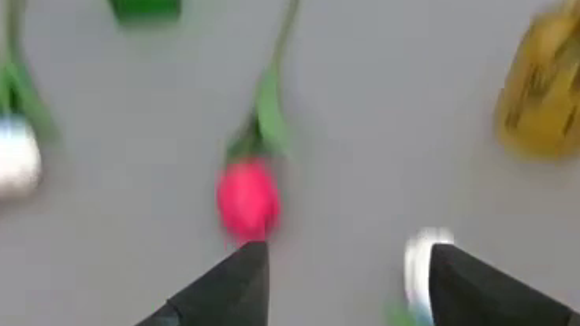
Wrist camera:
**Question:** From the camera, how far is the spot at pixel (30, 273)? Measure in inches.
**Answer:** 11.7

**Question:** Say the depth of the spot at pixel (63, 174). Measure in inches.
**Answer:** 13.2

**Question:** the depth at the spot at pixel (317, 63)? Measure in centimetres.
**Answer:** 37.7

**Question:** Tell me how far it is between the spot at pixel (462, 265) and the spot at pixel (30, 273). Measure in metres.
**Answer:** 0.278

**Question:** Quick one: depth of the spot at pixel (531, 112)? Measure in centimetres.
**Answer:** 29.4

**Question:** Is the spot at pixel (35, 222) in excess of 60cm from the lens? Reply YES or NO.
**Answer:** NO

